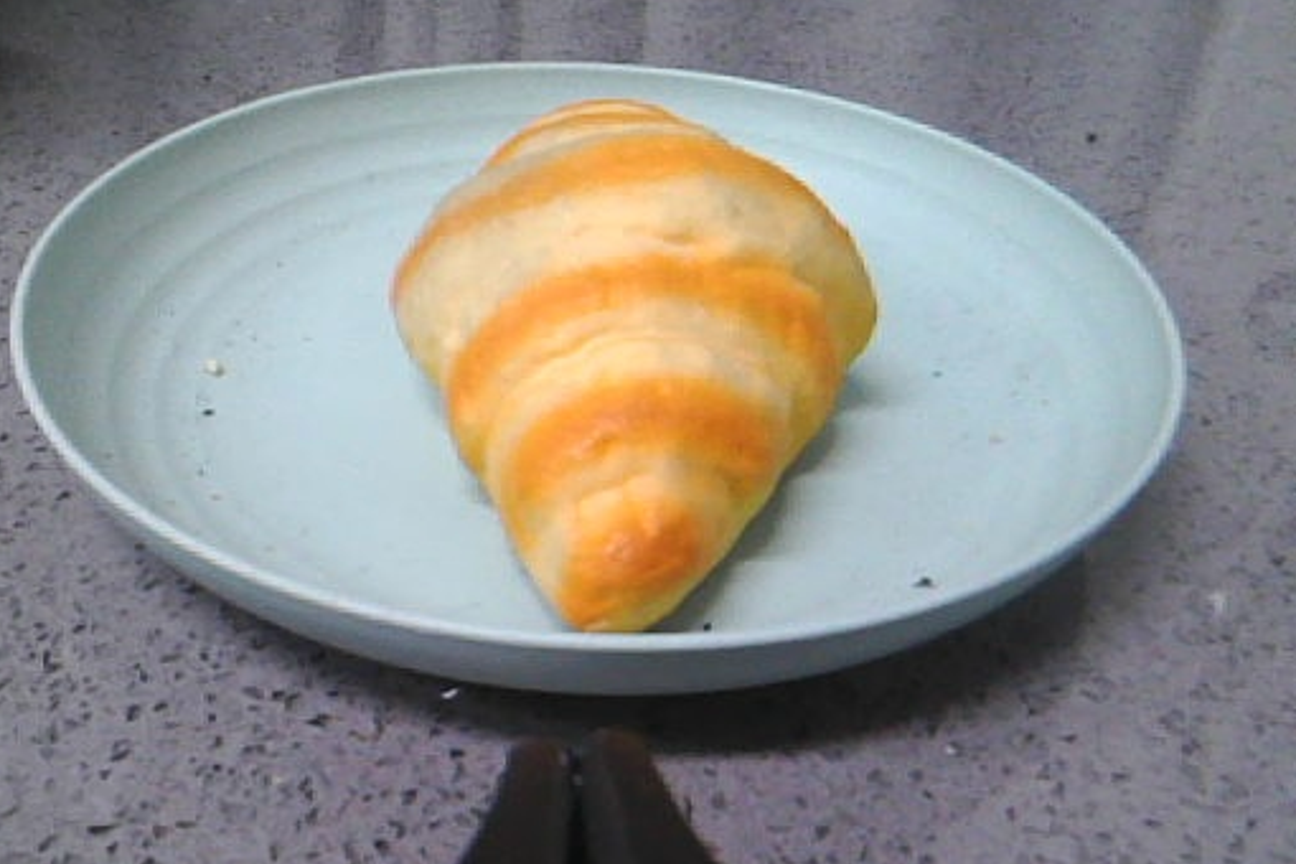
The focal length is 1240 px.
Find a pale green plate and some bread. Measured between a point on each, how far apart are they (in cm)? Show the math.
Pale green plate: pixel (204, 346), depth ≈ 23.9 cm
Bread: pixel (636, 372), depth ≈ 18.4 cm
Offset across the image ≈ 8.1 cm
Depth offset = 23.9 - 18.4 = 5.5 cm
Distance = √(offset across the image² + depth offset²) = √(8.1² + 5.5²) = 9.8 cm
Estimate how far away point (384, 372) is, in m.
0.24
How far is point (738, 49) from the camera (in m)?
0.40
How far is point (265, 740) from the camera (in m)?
0.17
